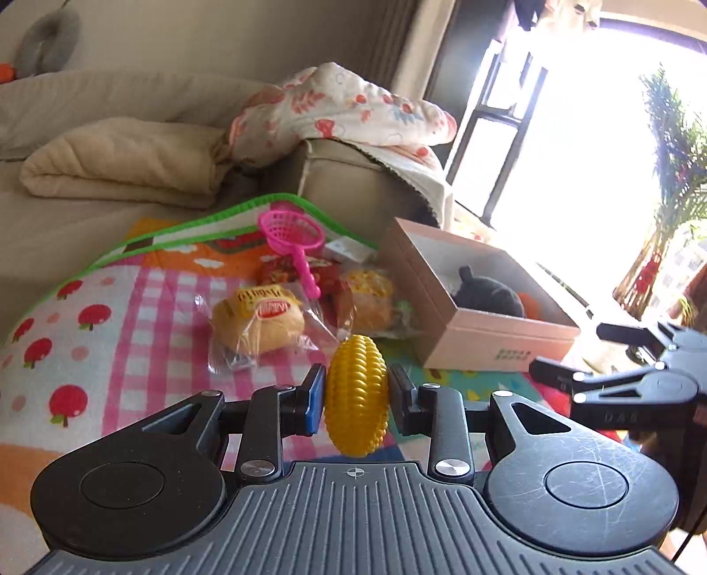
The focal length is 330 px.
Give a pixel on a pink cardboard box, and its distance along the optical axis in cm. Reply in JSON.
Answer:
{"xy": [482, 336], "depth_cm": 27.6}

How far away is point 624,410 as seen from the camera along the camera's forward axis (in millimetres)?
122

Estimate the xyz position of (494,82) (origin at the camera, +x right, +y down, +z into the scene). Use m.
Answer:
(1.340, -1.996, 2.479)

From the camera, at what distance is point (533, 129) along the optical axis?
7.245 ft

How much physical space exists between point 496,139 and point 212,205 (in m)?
2.83

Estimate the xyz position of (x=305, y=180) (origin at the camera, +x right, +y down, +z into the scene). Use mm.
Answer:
(-64, -148, 418)

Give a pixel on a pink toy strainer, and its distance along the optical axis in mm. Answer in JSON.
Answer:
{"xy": [294, 237], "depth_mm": 375}

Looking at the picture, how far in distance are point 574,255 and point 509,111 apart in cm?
134.8

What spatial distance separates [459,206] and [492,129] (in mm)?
830

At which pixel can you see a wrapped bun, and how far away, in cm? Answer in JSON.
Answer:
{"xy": [259, 325], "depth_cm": 22.1}

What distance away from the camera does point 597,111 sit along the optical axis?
162.9 centimetres

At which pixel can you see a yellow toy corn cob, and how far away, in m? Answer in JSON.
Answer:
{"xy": [356, 394], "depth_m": 0.117}

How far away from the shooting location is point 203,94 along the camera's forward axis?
0.75 m

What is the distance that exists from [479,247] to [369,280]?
22.6 cm

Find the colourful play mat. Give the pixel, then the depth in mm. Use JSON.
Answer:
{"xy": [133, 310], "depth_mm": 221}

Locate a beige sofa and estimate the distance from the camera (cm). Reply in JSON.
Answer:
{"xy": [111, 106], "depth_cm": 64.4}

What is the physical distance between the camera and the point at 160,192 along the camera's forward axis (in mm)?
511

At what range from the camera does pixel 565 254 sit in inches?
81.17

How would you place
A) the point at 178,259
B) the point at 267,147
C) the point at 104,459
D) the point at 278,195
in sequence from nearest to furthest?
1. the point at 104,459
2. the point at 178,259
3. the point at 278,195
4. the point at 267,147

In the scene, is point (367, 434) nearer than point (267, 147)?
Yes

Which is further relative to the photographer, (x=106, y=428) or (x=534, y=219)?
(x=534, y=219)

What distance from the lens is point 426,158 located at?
1.801ft

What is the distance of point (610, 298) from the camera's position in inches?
50.13
